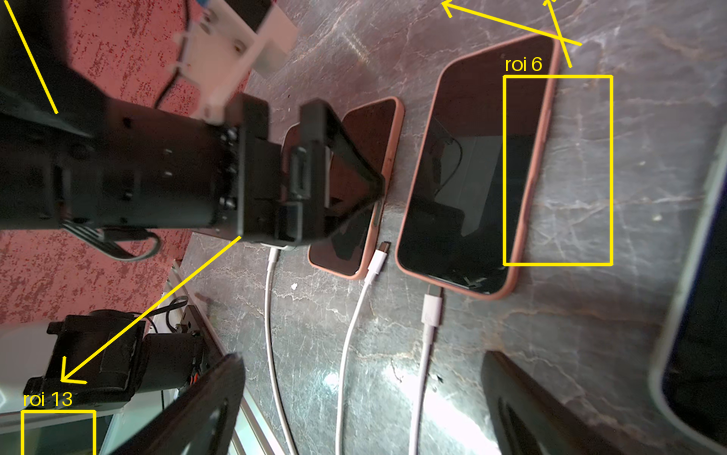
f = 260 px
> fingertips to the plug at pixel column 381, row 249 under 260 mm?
yes
